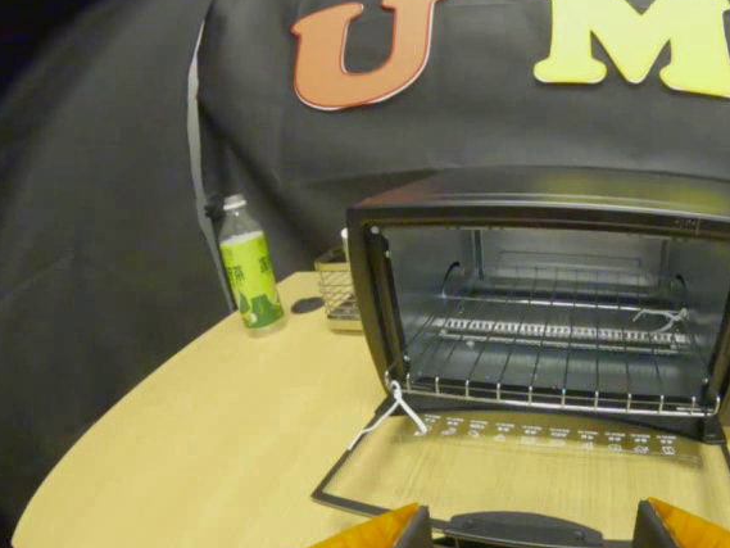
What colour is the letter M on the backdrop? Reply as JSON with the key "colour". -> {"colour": "yellow"}
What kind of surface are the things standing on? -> They are standing on a light wood-coloured table with a curved edge.
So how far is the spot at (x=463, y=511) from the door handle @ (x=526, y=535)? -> 7.6cm.
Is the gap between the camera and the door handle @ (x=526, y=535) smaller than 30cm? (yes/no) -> Yes.
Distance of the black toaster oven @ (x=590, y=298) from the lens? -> 40.1cm.
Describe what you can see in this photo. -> A toaster oven stands with its glass door folded down, showing the wire rack inside. A bottle and a small wire basket are to its left, and a dark cloth hangs behind with large letters on it. The orange-tipped fingers of a gripper show at the bottom edge.
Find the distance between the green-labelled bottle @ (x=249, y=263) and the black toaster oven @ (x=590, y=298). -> 41.3cm.
